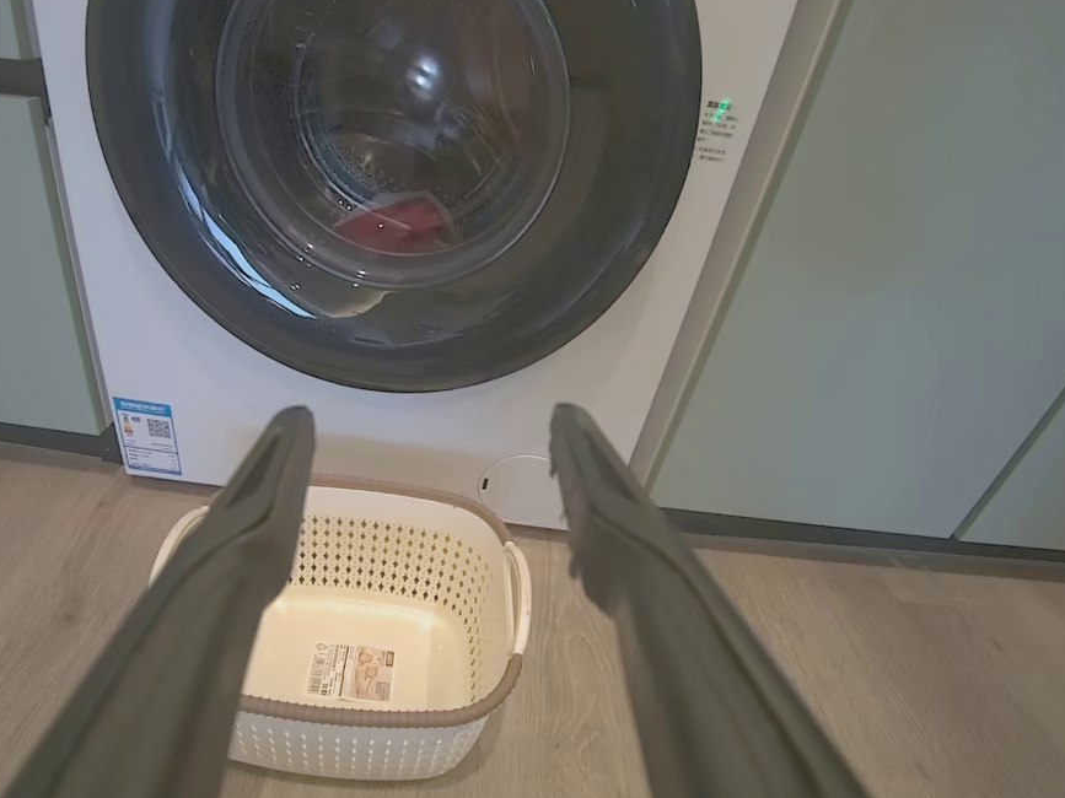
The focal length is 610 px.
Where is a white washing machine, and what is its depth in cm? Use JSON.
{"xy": [401, 122], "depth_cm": 54.2}
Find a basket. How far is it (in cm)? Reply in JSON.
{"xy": [396, 619], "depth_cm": 65.9}
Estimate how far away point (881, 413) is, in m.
0.66
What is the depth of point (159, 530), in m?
0.74
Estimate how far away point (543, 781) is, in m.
0.54
